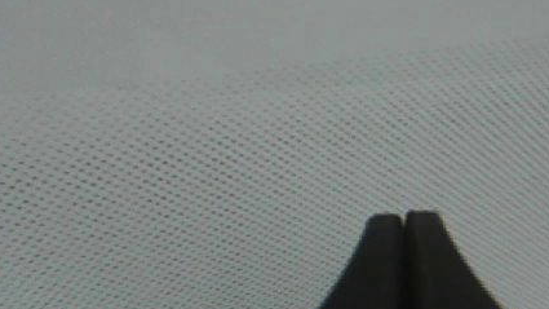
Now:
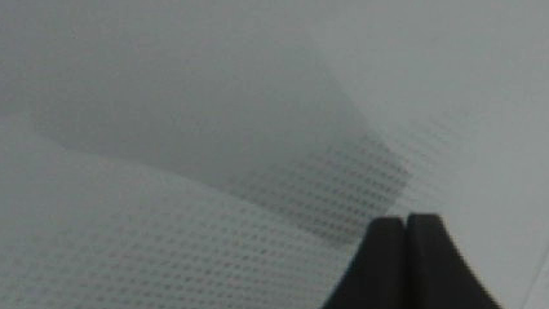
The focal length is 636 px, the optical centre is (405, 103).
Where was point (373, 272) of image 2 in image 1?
on the gripper
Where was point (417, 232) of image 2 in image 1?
on the gripper
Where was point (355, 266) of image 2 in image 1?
on the gripper
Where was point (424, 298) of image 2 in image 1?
on the gripper
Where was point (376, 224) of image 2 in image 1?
on the gripper
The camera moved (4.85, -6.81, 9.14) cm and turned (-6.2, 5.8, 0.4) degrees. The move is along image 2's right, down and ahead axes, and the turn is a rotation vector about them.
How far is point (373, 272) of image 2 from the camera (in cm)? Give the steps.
Match in image 1: it moves with the camera, so can't triangulate
Depth ≈ 9.5 cm
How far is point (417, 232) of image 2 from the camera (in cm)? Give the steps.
Match in image 1: it moves with the camera, so can't triangulate
Depth ≈ 10.7 cm
